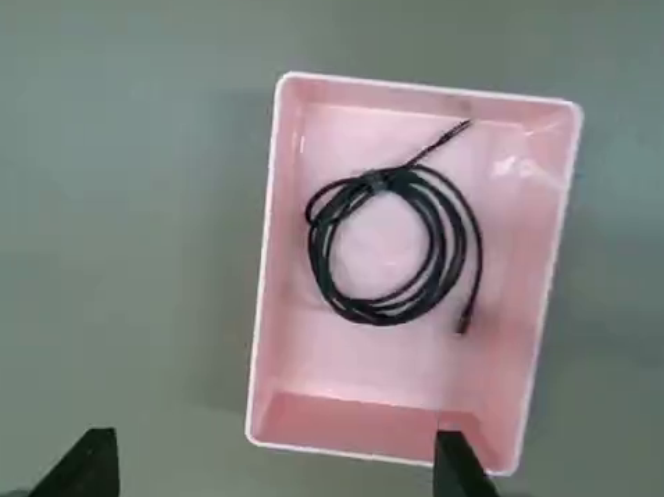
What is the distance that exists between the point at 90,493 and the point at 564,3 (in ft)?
1.801

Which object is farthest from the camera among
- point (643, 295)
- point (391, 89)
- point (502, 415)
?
point (643, 295)

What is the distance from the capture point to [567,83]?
0.518 metres

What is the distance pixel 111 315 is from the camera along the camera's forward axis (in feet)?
1.782

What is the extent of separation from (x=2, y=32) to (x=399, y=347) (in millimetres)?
498

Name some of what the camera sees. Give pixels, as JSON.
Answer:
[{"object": "pink box", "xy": [279, 272]}]

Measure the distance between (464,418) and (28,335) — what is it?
0.458 m

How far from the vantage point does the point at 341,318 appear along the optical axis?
0.544m

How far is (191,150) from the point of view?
523mm

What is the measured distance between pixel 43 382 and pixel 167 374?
5.33 inches

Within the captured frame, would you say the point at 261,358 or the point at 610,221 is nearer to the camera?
the point at 261,358

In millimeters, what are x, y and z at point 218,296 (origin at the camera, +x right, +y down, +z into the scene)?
(-115, 49, 541)

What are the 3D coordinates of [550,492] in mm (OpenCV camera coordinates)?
(231, 258, 569)

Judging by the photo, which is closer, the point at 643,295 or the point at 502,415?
the point at 502,415

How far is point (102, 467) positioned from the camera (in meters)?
0.128

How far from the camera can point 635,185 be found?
532 mm

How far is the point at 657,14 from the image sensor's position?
50.9cm

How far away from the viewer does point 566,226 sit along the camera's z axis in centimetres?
53.6
